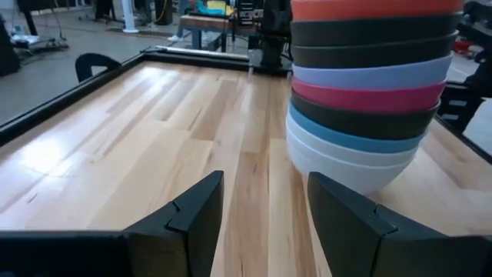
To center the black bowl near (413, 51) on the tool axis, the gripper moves 5 inches to the right and 2 inches up.
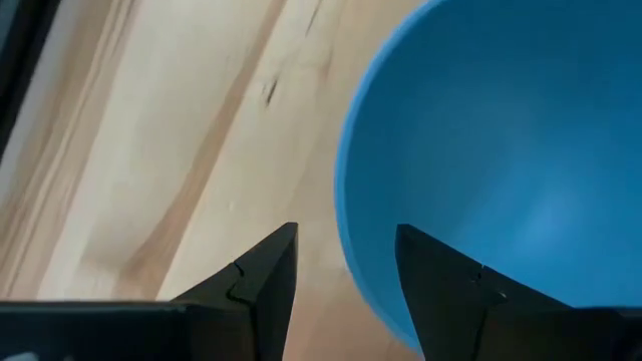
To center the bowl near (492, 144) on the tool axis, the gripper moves 3 inches to the right and 1 inch up.
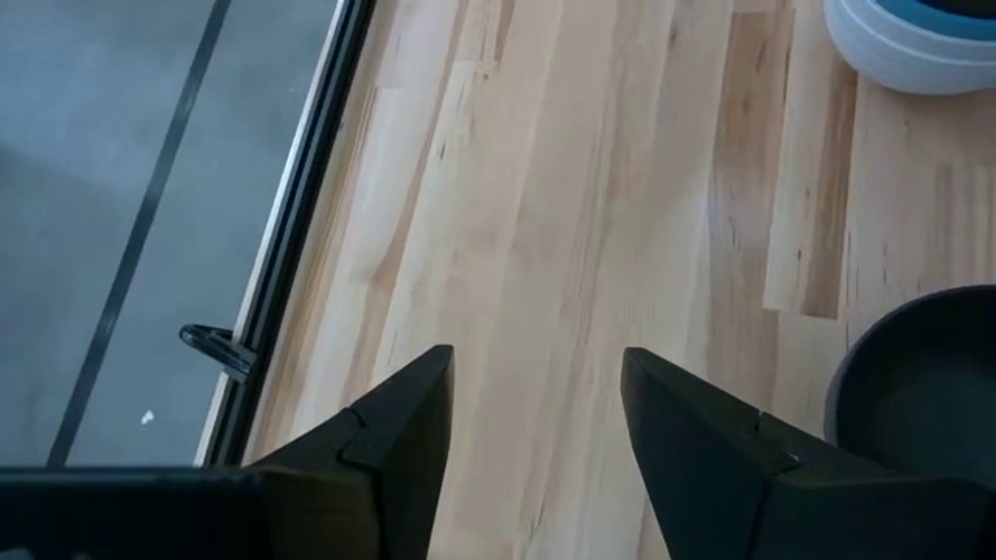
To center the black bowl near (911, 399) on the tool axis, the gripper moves 9 inches to the right and 4 inches down.
